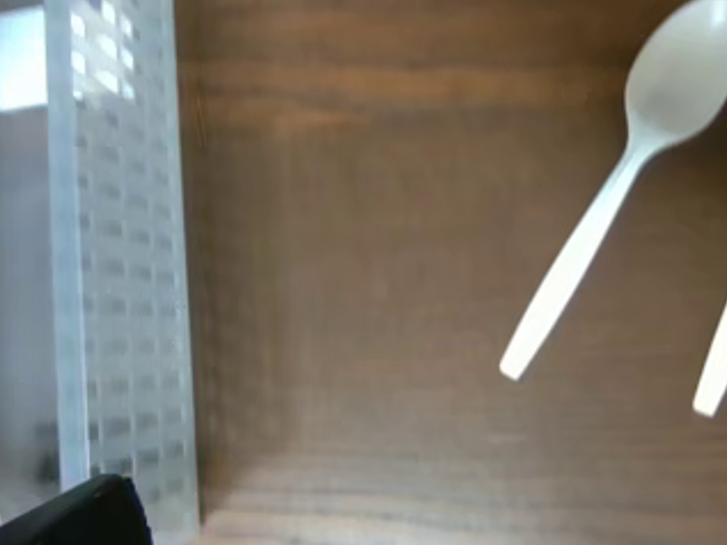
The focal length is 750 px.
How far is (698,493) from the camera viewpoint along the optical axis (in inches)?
10.49

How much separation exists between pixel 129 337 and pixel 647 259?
0.192m

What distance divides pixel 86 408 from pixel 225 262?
4.09 inches

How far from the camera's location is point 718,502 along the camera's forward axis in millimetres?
264

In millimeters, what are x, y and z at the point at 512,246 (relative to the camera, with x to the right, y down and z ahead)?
(60, -11, 293)

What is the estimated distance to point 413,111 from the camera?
30.9 cm

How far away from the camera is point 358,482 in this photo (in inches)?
11.89

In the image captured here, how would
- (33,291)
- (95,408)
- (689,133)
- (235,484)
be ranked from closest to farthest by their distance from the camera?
(95,408) < (689,133) < (235,484) < (33,291)

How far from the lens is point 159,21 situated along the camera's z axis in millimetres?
327

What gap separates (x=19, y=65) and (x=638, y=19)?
268 mm

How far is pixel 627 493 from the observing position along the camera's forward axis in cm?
27.4

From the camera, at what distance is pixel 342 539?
11.87 inches

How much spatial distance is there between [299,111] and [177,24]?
7.0cm

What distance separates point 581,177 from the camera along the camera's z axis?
28.8cm

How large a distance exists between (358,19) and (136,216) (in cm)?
12.3

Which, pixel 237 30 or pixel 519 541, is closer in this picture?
pixel 519 541

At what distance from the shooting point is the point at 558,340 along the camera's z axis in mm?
285

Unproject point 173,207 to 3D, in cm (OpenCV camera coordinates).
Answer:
(-7.6, -2.7, 31.9)

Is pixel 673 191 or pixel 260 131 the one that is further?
pixel 260 131

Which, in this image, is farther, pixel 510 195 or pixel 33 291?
pixel 33 291

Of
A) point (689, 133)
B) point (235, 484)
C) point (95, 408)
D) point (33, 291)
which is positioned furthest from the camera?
point (33, 291)

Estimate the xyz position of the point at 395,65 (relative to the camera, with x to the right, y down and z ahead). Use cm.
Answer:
(1.4, -8.7, 31.3)

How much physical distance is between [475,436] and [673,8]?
190 millimetres
